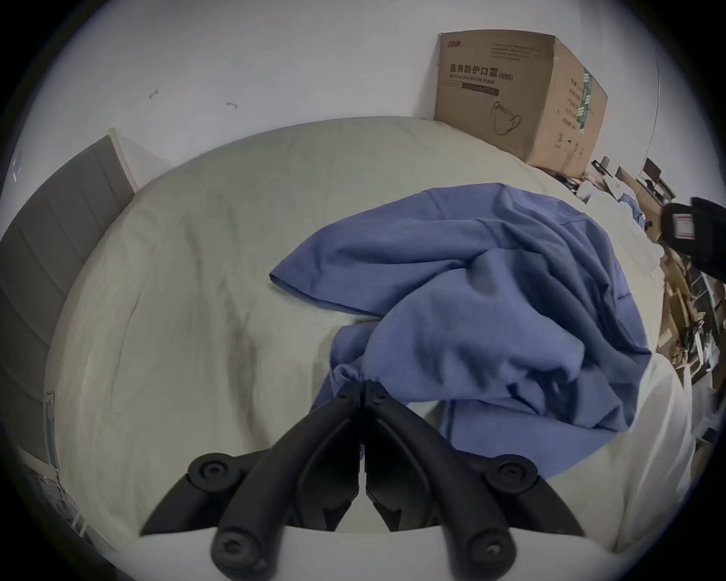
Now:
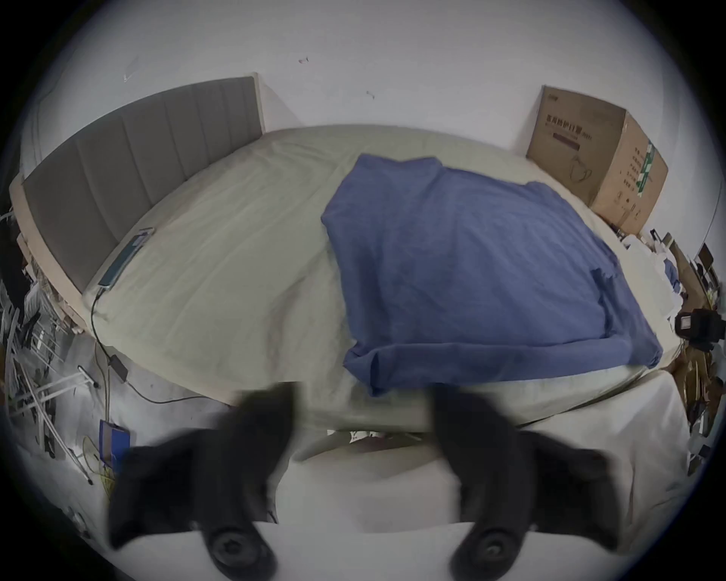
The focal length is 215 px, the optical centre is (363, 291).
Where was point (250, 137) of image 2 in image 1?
[120, 206]
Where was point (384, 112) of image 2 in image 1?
[253, 121]
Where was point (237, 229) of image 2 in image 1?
[87, 417]
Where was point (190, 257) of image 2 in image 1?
out of view
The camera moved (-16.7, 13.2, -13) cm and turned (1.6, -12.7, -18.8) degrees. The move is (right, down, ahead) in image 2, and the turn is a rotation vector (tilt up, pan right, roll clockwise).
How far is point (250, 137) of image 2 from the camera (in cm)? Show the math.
Match in image 1: (120, 206)
Lens distortion: too large to triangulate
Depth by eye ≈ 77.5 cm
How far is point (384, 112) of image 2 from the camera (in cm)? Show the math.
Match in image 1: (253, 121)
Lens distortion: too large to triangulate
Depth by eye ≈ 83.6 cm
